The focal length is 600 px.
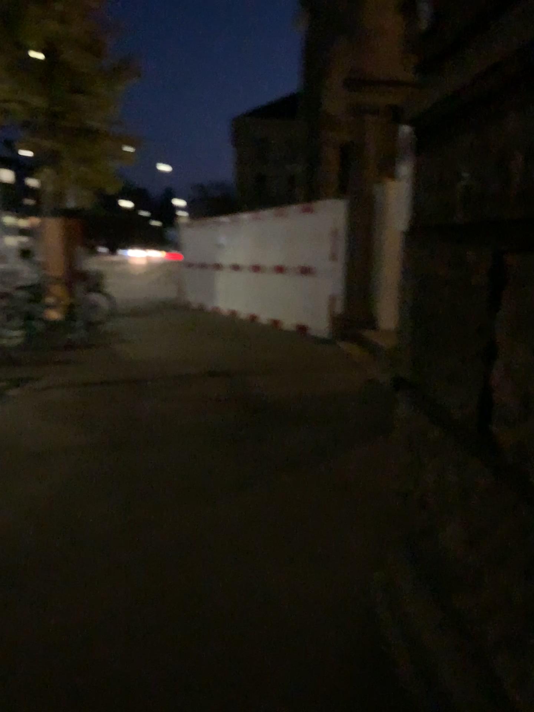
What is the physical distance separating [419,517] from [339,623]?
0.58 meters

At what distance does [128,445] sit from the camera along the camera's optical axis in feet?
14.0

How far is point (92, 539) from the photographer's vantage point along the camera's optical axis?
2.88 meters

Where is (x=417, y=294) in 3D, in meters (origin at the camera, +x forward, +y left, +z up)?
(1.94, -0.49, 0.17)

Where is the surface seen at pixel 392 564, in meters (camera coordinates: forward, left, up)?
(2.26, -0.47, -0.81)

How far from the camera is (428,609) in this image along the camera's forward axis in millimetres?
1825

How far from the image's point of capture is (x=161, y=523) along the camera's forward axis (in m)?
3.05

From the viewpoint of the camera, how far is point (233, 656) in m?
2.04

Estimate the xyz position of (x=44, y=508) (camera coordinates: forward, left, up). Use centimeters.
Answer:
(322, 119, -86)

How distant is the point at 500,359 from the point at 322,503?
6.87 ft

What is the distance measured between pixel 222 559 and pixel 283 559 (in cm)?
27

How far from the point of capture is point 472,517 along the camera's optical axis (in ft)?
4.92

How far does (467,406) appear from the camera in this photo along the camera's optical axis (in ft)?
5.03

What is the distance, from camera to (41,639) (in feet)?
7.02

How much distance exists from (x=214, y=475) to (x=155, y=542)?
88 cm

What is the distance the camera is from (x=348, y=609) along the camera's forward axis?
90.6 inches

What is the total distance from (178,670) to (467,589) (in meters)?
1.02
